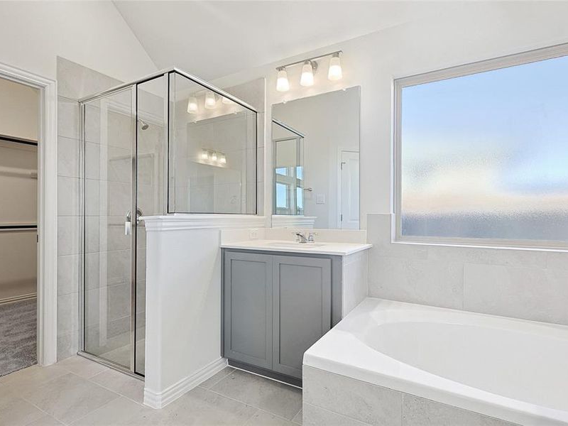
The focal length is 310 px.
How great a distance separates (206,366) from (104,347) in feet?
2.85

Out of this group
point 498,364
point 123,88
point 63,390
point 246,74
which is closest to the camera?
point 498,364

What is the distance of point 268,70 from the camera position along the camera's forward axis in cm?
269

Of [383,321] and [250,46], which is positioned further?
[250,46]

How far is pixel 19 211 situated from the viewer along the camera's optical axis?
3.77 m

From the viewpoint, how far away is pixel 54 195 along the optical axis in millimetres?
2242

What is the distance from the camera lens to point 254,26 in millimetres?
2484

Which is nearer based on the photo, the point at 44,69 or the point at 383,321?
the point at 383,321

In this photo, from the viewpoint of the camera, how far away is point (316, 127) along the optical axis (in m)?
2.49

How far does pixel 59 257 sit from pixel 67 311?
42 cm

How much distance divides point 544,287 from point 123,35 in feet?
12.0

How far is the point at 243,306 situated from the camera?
2099 millimetres

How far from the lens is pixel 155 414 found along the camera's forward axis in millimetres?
1662

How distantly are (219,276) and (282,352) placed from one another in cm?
67

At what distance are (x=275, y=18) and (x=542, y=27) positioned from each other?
171 centimetres

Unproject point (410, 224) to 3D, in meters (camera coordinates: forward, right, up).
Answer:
(2.20, 0.90, -0.08)

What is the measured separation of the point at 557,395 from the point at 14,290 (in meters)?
5.05

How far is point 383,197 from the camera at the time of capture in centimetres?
218

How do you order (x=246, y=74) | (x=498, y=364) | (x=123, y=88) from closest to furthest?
(x=498, y=364), (x=123, y=88), (x=246, y=74)

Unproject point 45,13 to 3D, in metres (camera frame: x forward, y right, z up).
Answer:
(2.20, -1.71, 1.42)

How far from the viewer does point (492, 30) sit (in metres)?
1.86

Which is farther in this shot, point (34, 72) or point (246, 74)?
point (246, 74)

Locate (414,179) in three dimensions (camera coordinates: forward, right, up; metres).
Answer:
(2.18, 0.92, 0.23)
